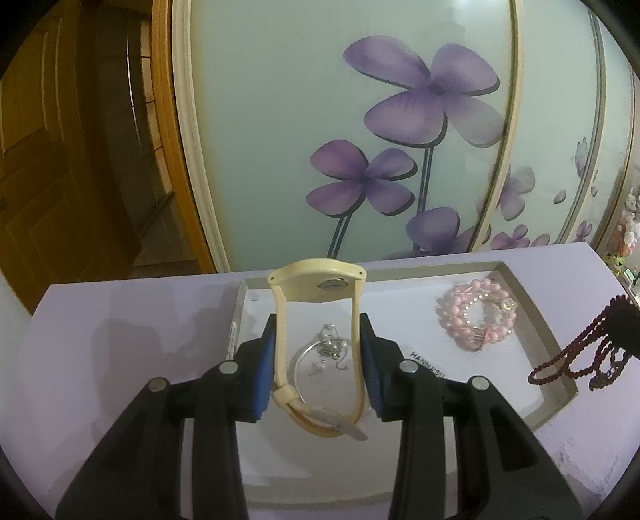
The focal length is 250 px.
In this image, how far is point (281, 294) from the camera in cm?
11.5

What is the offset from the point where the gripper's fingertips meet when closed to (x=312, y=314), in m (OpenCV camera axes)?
(-0.006, 0.013, 0.088)

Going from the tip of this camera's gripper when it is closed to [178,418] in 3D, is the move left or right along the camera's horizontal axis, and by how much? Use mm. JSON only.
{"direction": "left", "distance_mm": 46}

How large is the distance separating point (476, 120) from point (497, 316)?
0.534 m

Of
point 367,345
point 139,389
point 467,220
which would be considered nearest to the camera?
point 367,345

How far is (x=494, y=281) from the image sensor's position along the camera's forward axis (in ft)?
0.773

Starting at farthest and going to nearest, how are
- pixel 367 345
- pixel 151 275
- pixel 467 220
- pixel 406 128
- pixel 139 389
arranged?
pixel 151 275
pixel 467 220
pixel 406 128
pixel 139 389
pixel 367 345

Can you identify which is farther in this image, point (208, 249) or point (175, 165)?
point (208, 249)

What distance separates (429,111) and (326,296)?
54.5 centimetres

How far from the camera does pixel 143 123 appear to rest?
1.493 metres

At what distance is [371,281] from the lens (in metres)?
0.237

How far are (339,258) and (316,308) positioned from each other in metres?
0.488

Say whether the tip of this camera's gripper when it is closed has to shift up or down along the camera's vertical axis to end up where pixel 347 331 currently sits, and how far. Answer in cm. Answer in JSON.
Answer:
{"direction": "down", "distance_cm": 2.5}

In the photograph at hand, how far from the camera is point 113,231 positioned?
3.843ft

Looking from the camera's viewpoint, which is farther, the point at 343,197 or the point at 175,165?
the point at 343,197

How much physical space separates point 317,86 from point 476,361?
1.688 ft

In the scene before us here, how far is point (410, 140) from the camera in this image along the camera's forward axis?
0.494m

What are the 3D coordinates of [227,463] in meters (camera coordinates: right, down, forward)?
(-0.021, 0.047, 0.039)

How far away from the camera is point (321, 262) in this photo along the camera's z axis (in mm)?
110

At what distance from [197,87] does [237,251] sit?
43.2cm

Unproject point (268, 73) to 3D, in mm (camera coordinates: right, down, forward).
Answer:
(-99, -367, 369)

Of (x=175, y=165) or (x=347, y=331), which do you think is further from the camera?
(x=175, y=165)

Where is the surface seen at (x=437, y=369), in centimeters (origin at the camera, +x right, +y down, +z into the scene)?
(9.8, 8.9, 17.3)

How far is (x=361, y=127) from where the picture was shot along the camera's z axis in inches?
18.40

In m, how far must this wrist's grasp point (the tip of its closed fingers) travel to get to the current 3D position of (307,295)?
0.020

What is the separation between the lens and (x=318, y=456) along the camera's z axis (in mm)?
126

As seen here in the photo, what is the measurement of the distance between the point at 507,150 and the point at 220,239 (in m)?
0.841
